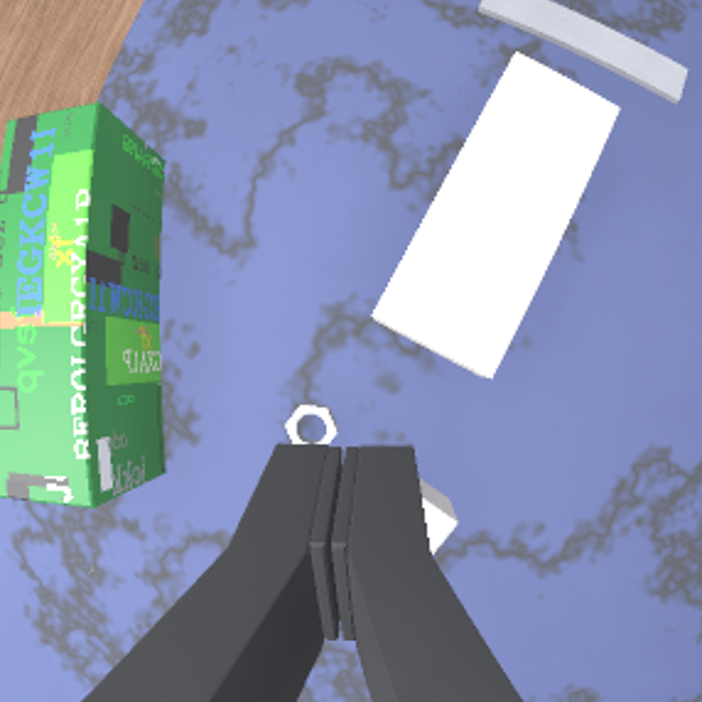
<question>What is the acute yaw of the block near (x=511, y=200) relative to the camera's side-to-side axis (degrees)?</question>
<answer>62</answer>
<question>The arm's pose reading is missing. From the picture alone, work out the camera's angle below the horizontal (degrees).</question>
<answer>86</answer>
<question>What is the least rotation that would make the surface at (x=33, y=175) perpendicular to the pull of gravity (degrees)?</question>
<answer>0</answer>
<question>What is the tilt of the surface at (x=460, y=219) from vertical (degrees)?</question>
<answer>90</answer>
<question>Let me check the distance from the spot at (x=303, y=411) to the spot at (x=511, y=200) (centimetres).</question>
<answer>10.1</answer>
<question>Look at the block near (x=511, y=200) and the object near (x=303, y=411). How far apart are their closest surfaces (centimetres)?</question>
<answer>3.5</answer>
